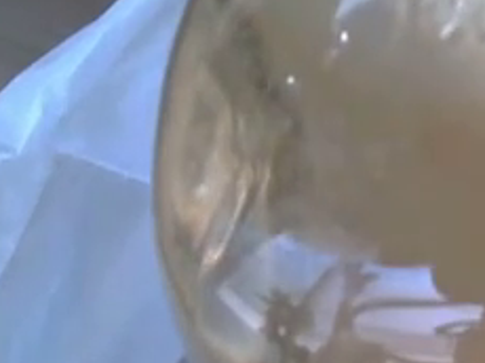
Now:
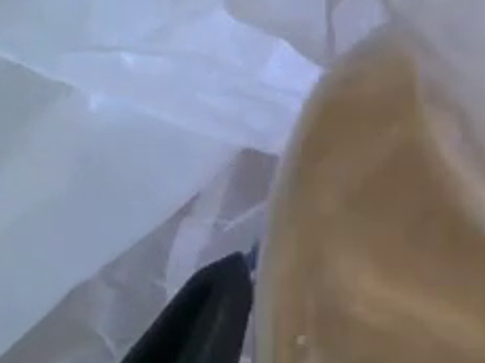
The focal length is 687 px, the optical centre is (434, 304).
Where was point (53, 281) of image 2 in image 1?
[174, 352]
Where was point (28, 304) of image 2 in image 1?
out of view
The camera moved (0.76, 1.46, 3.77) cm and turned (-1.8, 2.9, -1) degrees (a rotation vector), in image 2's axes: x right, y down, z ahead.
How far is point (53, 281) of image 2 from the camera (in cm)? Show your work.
Match in image 1: (174, 352)
Lens distortion: small
Without the rotation = (174, 352) rotated by (1.8, -2.9, 1) degrees = (133, 326)
Disparity in x = 133 - 53 = 80 px
Pixels from centre = 133 - 434 = -301 px
Depth = (focal length * move right - pixels from centre * move ahead) / disparity = (687 * 0.76 - (-301) * 3.77) / 80 = (522.12 - (-1134.77)) / 80 = 1656.89 / 80 = 20.7 cm
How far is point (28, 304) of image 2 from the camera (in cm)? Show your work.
Match in image 1: out of view, so can't triangulate
Estimated depth ~ 20.0 cm
